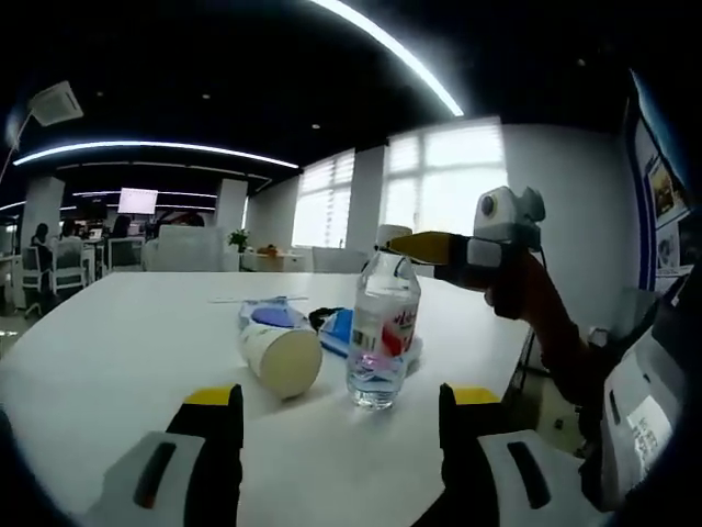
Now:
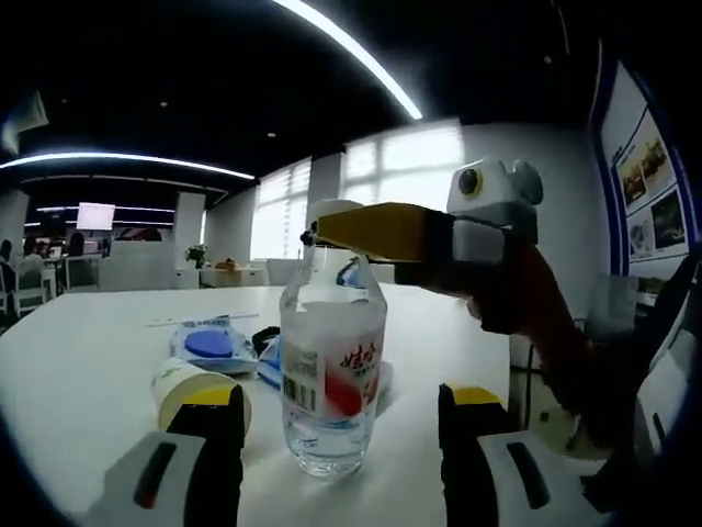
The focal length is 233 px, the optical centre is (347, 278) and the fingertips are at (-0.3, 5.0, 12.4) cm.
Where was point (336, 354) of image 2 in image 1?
[392, 314]
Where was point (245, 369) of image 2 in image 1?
[308, 337]
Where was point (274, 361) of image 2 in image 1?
[331, 332]
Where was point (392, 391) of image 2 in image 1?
[418, 361]
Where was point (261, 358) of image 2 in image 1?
[321, 329]
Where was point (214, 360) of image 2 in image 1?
[284, 329]
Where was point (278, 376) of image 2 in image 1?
[336, 341]
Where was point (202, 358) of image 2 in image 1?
[273, 327]
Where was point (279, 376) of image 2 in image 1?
[337, 340]
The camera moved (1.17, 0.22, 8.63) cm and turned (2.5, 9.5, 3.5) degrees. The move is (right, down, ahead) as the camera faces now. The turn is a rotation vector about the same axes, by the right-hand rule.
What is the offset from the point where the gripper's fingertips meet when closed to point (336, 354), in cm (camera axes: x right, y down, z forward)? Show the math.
Match in image 1: (392, 314)
Lens distortion: small
Corrected for the turn = (392, 314) rotated by (-2.5, -9.5, -3.5) degrees = (355, 322)
Disparity in y = 322 - 354 = -32 px
Pixels from centre = 322 - 278 = 44 px
Depth = (focal length × move down - pixels from centre × move ahead) / disparity = (233 × 0.22 - 44 × 8.63) / (-32) = (51.26 - 379.72) / (-32) = -328.46 / (-32) = 10.3 cm
Right of the camera = (x - centre x) × depth / focal length = (336 - 347) × 10.3 / 233 = -0.5 cm
Down from the camera = (y - centre y) × depth / focal length = (354 - 278) × 10.3 / 233 = 3.4 cm
From the fingertips = (right, down, depth) - fingertips = (-0.5, 3.4, 10.3) - (-0.3, 5.0, 12.4) = (-0.2, -1.6, -2.1) cm
Between the fingers? maybe
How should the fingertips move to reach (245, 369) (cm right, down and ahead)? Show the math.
Match in image 1: (308, 337)
Lens distortion: too large to triangulate
Estimated depth ≈ 25.2 cm
Right of the camera ≈ -12.7 cm
Down from the camera ≈ 11.2 cm
From the fingertips = (right, down, depth) - fingertips = (-12.7, 11.2, 25.2) - (-0.3, 5.0, 12.4) = (-12.4, 6.2, 12.8) cm
Between the fingers? no
